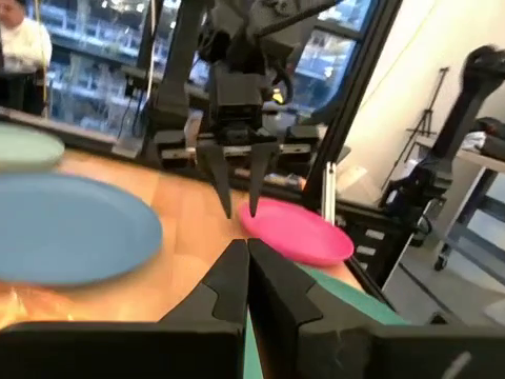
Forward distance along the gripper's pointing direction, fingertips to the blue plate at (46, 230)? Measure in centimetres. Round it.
26 cm.

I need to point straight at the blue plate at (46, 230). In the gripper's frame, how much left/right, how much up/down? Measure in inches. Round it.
8 in left, then 5 in down.

